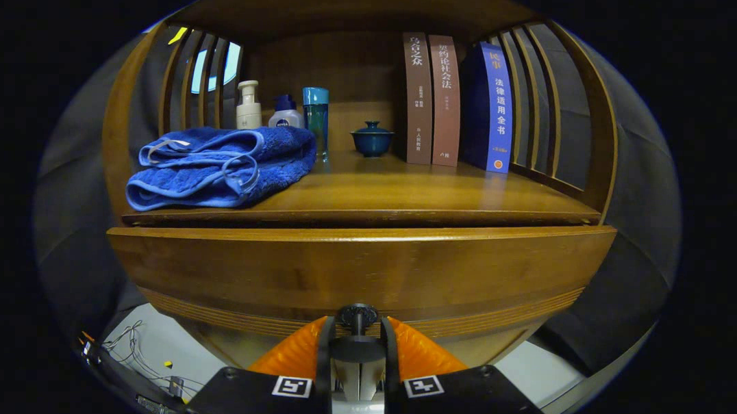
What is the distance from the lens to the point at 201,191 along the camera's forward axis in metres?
0.137

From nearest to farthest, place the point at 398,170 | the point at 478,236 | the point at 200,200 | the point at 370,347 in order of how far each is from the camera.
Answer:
the point at 370,347 < the point at 478,236 < the point at 200,200 < the point at 398,170

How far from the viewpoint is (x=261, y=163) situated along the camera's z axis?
16.8 centimetres

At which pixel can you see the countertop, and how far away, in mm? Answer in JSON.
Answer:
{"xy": [396, 194], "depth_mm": 168}

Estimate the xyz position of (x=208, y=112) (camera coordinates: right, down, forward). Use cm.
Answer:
(-27.1, -20.1, 28.1)

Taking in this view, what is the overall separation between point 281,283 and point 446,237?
0.101 m

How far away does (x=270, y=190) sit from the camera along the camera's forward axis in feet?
0.529

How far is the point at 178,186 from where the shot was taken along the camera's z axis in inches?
5.21

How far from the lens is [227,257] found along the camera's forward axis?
4.50 inches

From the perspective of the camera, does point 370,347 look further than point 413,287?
No

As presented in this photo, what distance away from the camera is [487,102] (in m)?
0.266

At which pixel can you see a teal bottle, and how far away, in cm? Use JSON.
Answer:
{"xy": [316, 119], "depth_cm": 30.9}

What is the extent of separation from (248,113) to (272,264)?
313 millimetres

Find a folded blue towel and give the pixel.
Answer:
[221, 167]

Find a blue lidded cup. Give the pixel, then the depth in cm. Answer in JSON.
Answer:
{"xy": [372, 139], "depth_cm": 33.5}

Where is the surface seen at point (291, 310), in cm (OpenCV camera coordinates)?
(-5.2, 8.0, 13.1)

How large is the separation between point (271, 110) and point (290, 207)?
15.49 inches

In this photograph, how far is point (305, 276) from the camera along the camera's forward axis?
0.120 m

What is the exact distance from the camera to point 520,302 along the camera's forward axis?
13.5 centimetres

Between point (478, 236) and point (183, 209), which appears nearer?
point (478, 236)

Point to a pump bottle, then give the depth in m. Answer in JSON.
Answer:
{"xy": [248, 105], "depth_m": 0.294}

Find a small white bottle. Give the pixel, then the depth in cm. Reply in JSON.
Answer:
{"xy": [286, 114], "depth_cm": 32.3}

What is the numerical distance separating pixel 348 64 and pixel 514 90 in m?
0.325
